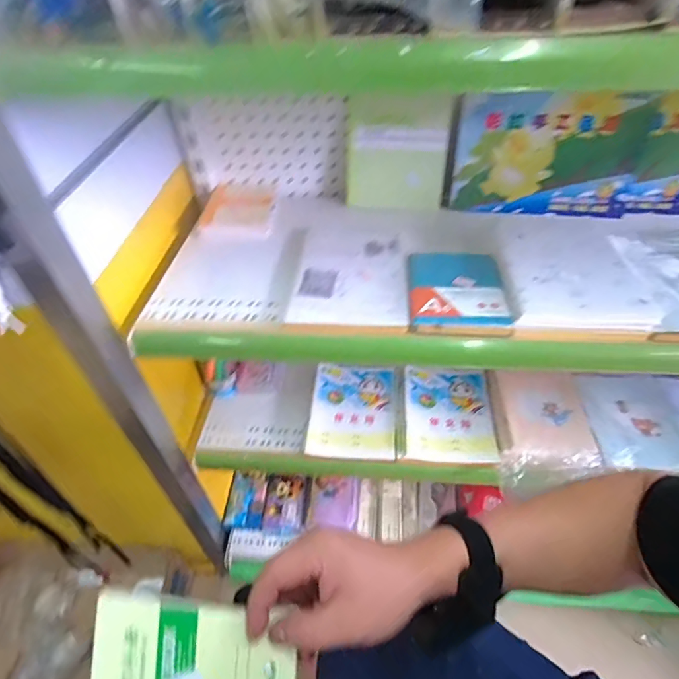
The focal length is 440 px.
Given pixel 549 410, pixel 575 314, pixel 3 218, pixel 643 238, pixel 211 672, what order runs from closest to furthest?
pixel 211 672 → pixel 3 218 → pixel 575 314 → pixel 643 238 → pixel 549 410

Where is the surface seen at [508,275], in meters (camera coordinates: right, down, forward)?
(0.202, -0.076, 0.528)

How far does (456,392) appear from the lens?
2.514 feet

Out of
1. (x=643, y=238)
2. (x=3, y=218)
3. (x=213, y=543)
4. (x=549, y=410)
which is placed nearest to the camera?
(x=3, y=218)

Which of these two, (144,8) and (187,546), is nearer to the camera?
(144,8)

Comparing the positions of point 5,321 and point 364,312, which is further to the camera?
point 364,312

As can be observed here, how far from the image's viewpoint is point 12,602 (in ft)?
3.13

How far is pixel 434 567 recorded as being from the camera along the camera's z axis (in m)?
0.31

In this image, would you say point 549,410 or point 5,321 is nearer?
point 5,321

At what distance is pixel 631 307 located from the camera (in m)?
0.47

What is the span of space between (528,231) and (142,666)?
23.18 inches

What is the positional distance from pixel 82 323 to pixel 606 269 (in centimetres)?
58.4

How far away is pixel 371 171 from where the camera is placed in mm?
675

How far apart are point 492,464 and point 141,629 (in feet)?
1.68

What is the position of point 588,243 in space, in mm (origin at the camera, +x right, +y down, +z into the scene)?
(316, -122, 559)

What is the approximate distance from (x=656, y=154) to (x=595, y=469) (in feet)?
2.05

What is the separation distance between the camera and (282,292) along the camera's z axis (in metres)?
0.55

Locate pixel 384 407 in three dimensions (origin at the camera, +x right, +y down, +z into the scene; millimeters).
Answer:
(77, 115, 749)

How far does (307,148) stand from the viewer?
0.70 metres

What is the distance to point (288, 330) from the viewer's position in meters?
0.50

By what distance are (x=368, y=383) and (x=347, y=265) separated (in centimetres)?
27.5

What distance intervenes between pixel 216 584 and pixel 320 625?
34.58 inches

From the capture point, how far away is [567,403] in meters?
0.71
